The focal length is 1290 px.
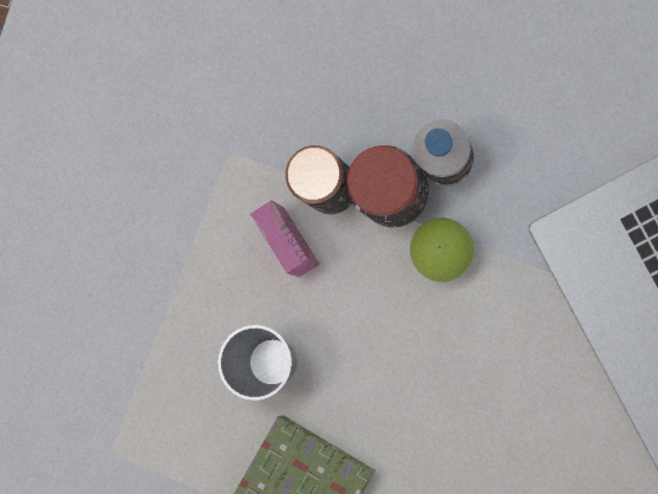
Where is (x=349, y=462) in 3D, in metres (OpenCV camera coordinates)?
(0.023, 0.251, 1.503)

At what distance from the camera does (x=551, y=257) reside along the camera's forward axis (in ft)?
4.933

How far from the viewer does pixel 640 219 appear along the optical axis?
58.59 inches

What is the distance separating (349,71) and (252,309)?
1.025ft

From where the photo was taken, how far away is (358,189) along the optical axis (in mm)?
1445

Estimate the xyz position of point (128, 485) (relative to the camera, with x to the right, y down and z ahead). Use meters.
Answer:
(-0.243, 0.289, 1.582)

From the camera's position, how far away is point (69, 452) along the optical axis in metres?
1.598

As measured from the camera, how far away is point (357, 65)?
1.576m

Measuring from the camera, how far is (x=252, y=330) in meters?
1.486

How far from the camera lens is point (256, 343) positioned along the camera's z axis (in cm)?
155.3

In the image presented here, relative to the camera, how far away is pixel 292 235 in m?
1.496

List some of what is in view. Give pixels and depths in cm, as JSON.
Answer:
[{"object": "jar", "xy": [388, 186], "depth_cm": 143.9}, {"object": "cup", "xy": [255, 362], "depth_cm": 156.2}, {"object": "bottle", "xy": [444, 153], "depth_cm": 141.3}]
